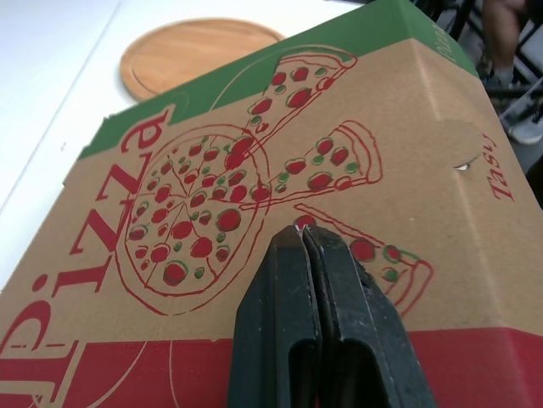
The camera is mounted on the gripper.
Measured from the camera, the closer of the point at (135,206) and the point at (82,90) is the point at (135,206).
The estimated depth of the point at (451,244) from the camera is 8.8 cm.
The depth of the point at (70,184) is 21.4 cm.
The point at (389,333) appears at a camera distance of 6.1 cm.
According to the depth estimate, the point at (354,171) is 11.2 cm from the camera.
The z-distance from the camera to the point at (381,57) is 13.5 cm.
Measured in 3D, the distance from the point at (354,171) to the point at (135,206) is 10.5 cm.
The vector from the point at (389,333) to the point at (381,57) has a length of 11.4 cm.
